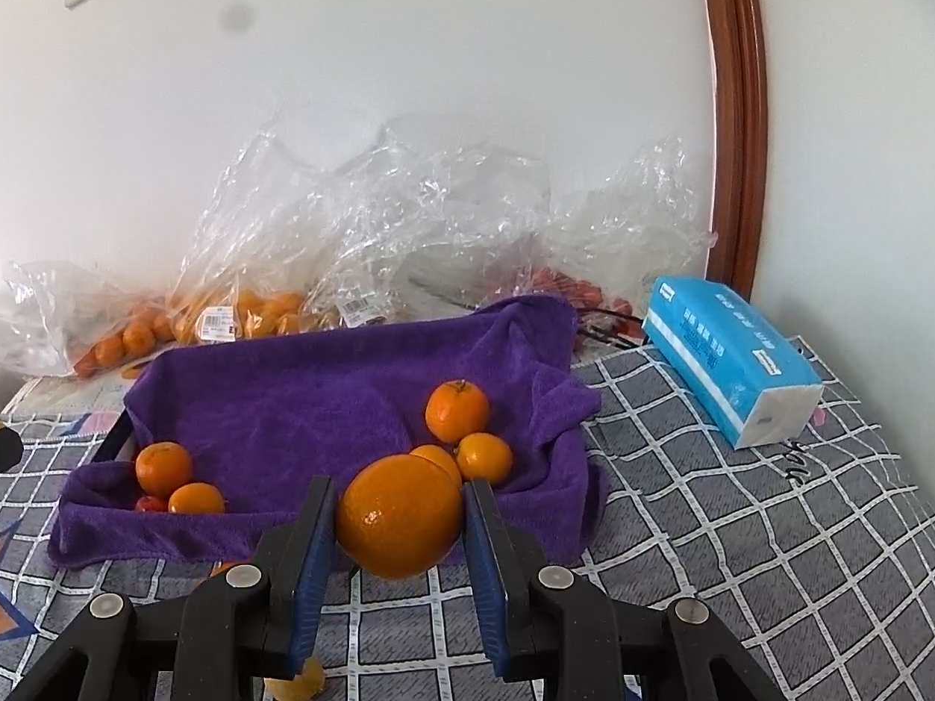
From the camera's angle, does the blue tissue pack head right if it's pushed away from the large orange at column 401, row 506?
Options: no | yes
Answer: yes
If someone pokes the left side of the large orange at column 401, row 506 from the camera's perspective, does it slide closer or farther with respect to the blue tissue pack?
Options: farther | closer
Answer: closer
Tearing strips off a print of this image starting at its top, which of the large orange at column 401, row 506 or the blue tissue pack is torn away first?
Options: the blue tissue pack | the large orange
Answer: the blue tissue pack
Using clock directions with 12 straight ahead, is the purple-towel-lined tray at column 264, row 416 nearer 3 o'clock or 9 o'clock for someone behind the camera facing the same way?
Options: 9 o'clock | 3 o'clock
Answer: 9 o'clock
